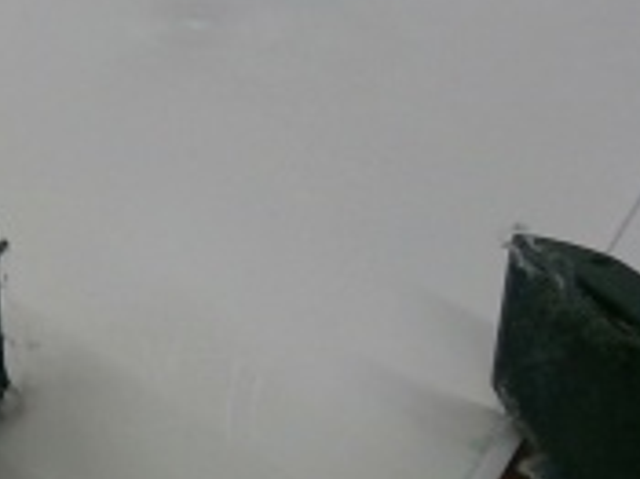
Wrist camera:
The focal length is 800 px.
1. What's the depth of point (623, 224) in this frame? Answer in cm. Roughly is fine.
about 15 cm
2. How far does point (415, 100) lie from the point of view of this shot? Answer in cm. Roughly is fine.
about 19 cm
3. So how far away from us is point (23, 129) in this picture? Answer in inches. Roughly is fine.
about 6 in
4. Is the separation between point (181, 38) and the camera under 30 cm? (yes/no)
yes
